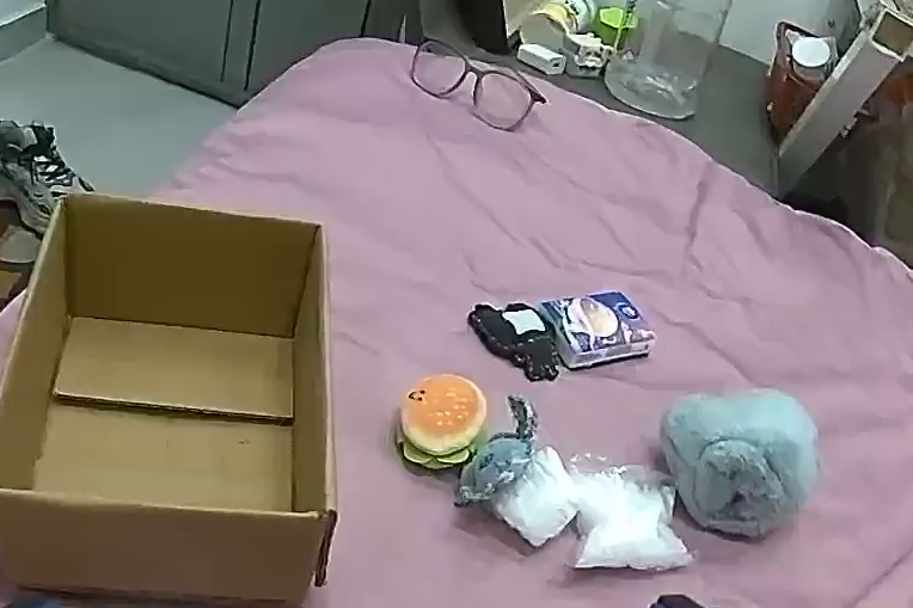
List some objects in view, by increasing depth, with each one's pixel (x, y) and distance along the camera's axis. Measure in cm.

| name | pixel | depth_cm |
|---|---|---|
| blue fluffy towel | [743, 464] | 46.6 |
| white plastic packet | [540, 503] | 48.0 |
| white plastic packet | [624, 513] | 48.7 |
| hamburger toy | [442, 417] | 51.6 |
| blue snack box | [600, 327] | 61.3 |
| eyeglasses | [502, 99] | 81.5 |

